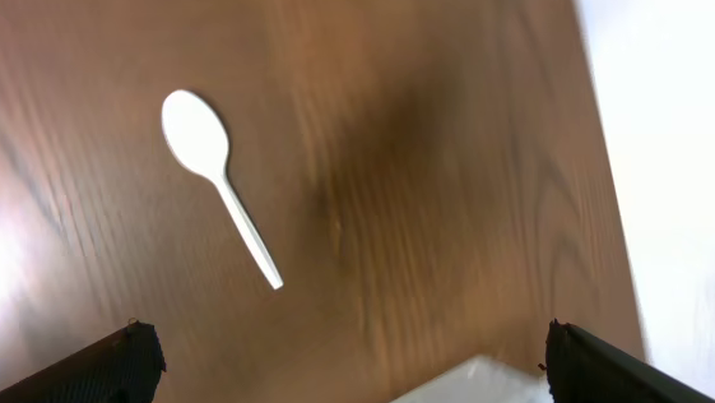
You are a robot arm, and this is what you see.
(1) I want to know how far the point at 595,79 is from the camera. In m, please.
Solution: I'd estimate 0.461 metres.
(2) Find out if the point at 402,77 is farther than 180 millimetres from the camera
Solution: Yes.
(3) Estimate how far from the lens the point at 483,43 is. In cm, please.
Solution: Roughly 41.2 centimetres from the viewpoint.
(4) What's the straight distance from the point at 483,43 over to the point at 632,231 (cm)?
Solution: Estimated: 28.1 centimetres.
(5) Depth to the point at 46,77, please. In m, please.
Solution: Close to 0.271 metres.
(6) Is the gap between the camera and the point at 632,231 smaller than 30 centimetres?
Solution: No.
